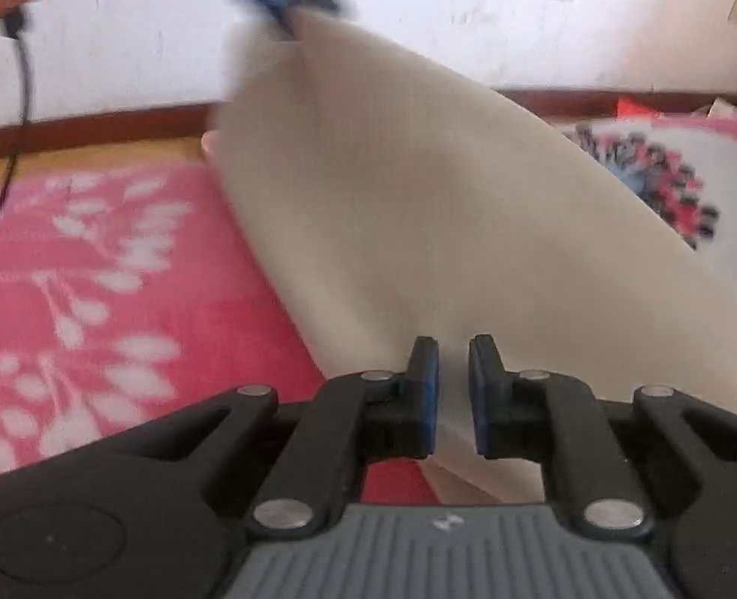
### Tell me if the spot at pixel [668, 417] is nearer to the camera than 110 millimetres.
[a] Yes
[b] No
a

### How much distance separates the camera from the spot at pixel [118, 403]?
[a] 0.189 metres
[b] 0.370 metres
a

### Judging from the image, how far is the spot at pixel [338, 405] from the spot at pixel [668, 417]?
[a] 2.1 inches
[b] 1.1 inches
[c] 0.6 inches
a

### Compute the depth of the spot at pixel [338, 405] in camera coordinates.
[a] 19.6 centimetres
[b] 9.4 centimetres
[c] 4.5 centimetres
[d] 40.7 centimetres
b

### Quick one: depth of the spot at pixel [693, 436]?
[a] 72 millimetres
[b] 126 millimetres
a

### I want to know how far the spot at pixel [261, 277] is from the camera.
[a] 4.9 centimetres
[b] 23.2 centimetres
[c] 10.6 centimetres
b

